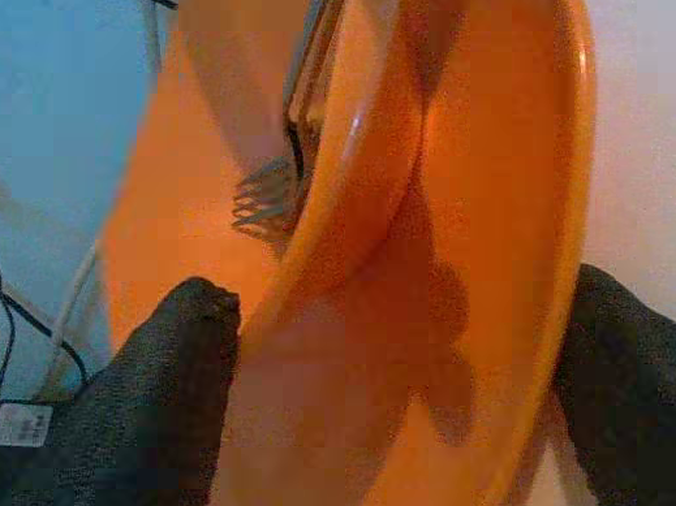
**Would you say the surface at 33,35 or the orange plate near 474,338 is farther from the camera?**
the surface at 33,35

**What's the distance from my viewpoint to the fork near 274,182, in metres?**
0.186 metres

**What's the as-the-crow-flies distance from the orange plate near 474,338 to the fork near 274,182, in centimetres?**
11.0 centimetres

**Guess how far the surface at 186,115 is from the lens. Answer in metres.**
0.225 metres

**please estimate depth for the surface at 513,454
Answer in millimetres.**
85 millimetres

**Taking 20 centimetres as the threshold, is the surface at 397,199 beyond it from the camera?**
no

